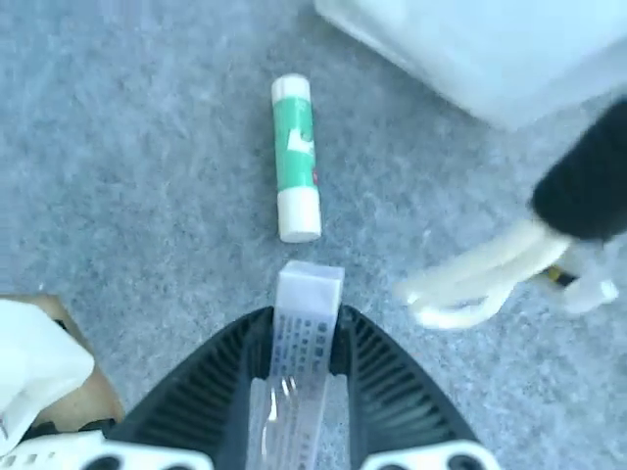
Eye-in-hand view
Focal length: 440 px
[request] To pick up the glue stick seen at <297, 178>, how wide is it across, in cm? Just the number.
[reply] 1.9
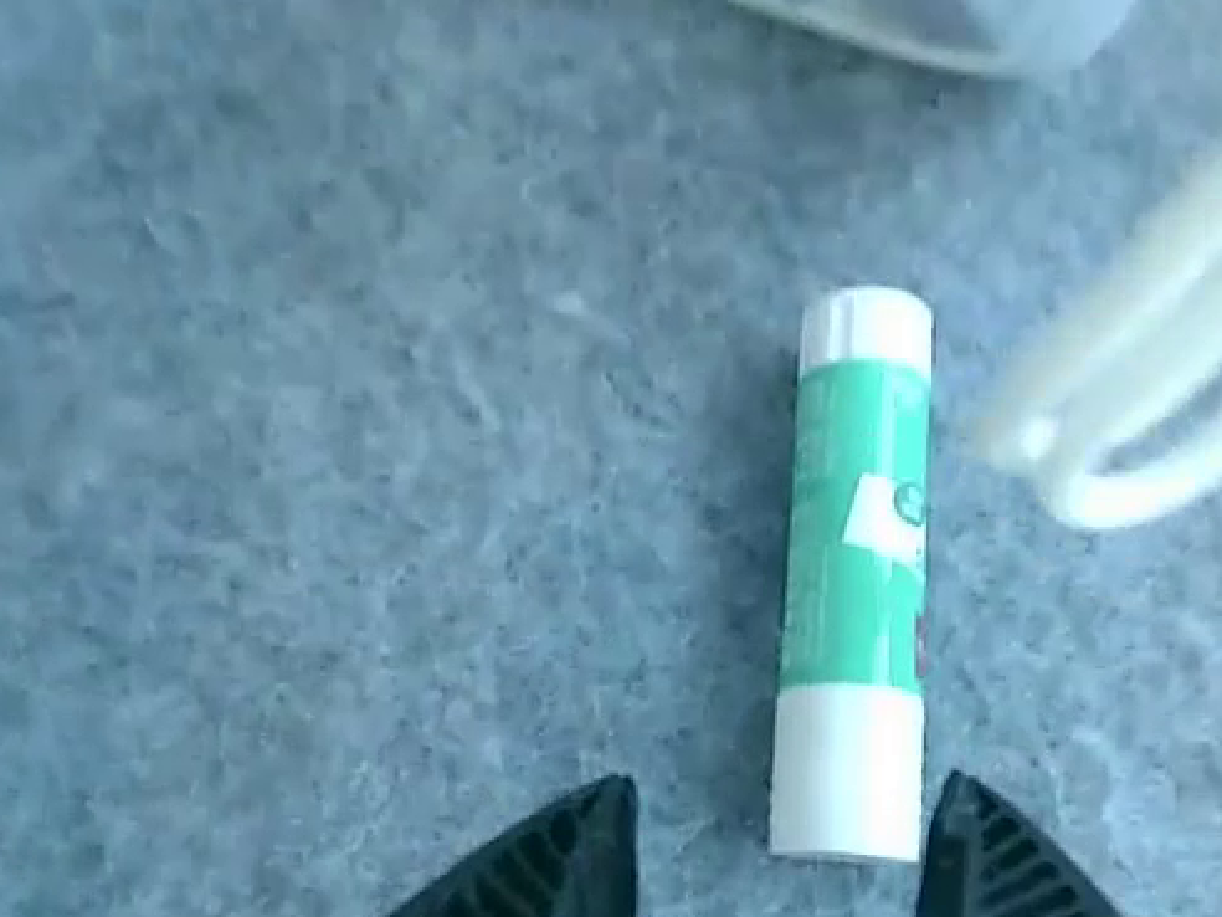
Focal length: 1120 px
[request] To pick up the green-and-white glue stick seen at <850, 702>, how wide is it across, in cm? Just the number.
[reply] 1.9
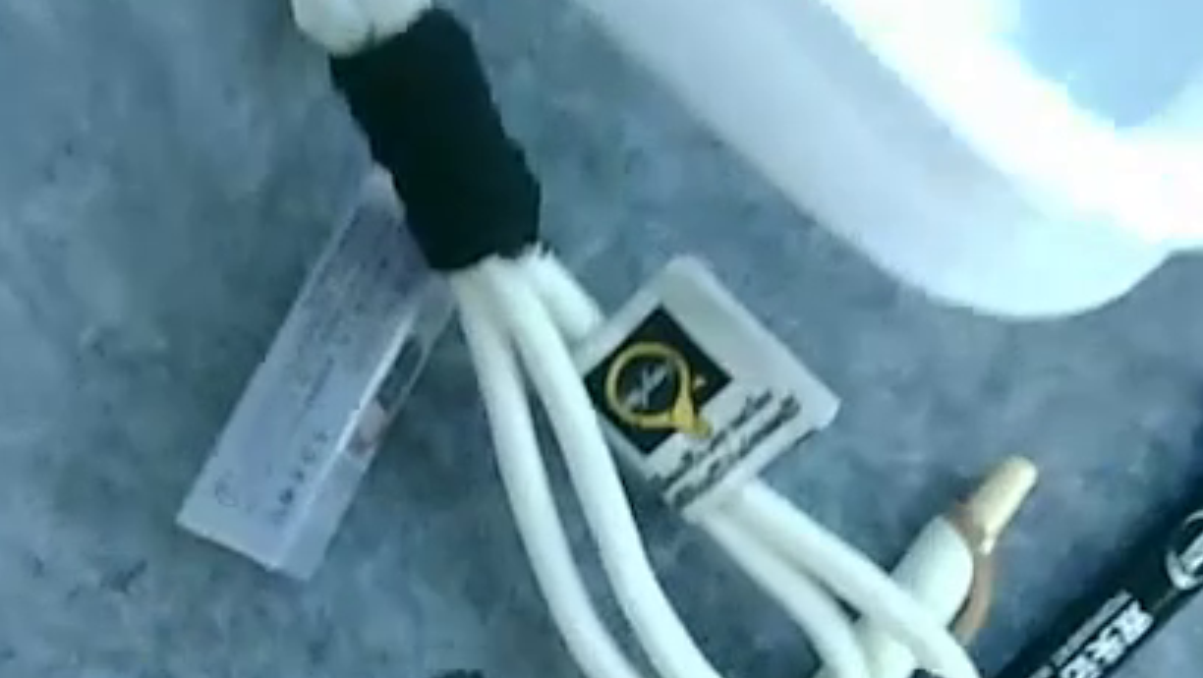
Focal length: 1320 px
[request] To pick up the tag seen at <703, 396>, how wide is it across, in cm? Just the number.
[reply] 2.8
